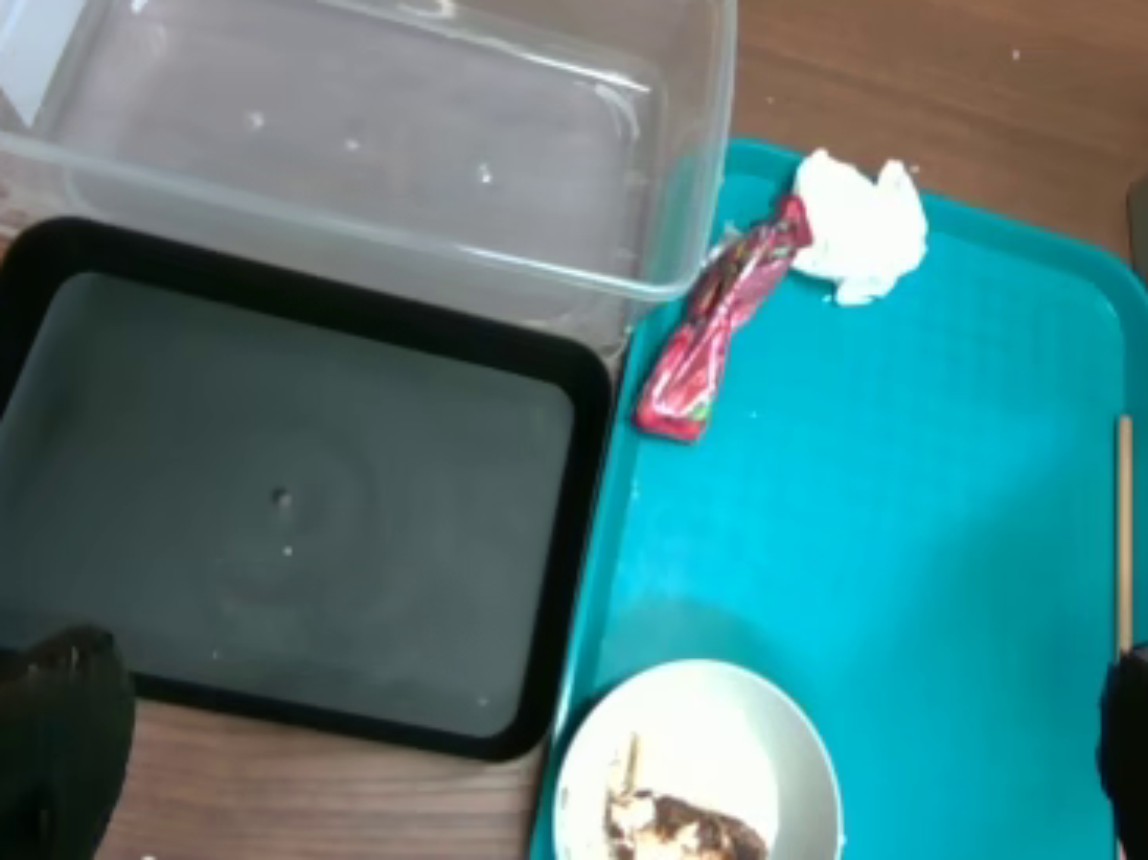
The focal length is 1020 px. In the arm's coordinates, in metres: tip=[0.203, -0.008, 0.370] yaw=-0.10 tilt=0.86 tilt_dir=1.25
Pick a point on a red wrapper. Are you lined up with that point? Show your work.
Red wrapper: at (738, 277)
Spot straight below the gripper: (393, 715)
Error right in the image ~ 0.150 m
Error up in the image ~ 0.207 m
Image right, in the arm's axes = (cos(yaw), sin(yaw)) = (cos(-0.10), sin(-0.10)) = (0.995, -0.100)
Image up, in the arm's axes = (-sin(yaw), cos(yaw)) = (0.100, 0.995)
Move = error right * image right + error up * image up = 0.150 * (0.995, -0.100) + 0.207 * (0.100, 0.995) = (0.170, 0.191) m
Target = tip + move = (0.203, -0.008) + (0.170, 0.191) = (0.373, 0.183) m
Length of the move = sqrt(0.170**2 + 0.191**2) = 0.256 m
Lined up (within 0.02 m)? 0.256 >= 0.02, so no
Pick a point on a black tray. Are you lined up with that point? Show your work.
Black tray: at (258, 462)
Spot straight below the gripper: (393, 715)
Error right in the image ~ -0.069 m
Error up in the image ~ 0.106 m
Image right, in the arm's axes = (cos(yaw), sin(yaw)) = (cos(-0.10), sin(-0.10)) = (0.995, -0.100)
Image up, in the arm's axes = (-sin(yaw), cos(yaw)) = (0.100, 0.995)
Move = error right * image right + error up * image up = -0.069 * (0.995, -0.100) + 0.106 * (0.100, 0.995) = (-0.058, 0.112) m
Target = tip + move = (0.203, -0.008) + (-0.058, 0.112) = (0.145, 0.104) m
Length of the move = sqrt((-0.058)**2 + 0.112**2) = 0.126 m
Lined up (within 0.02 m)? 0.126 >= 0.02, so no
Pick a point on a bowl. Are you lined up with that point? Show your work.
Bowl: at (719, 726)
Spot straight below the gripper: (393, 715)
Error right in the image ~ 0.140 m
Error up in the image ~ -0.002 m
Image right, in the arm's axes = (cos(yaw), sin(yaw)) = (cos(-0.10), sin(-0.10)) = (0.995, -0.100)
Image up, in the arm's axes = (-sin(yaw), cos(yaw)) = (0.100, 0.995)
Move = error right * image right + error up * image up = 0.140 * (0.995, -0.100) + (-0.002) * (0.100, 0.995) = (0.139, -0.016) m
Target = tip + move = (0.203, -0.008) + (0.139, -0.016) = (0.342, -0.024) m
Length of the move = sqrt(0.139**2 + (-0.016)**2) = 0.140 m
Lined up (within 0.02 m)? 0.140 >= 0.02, so no
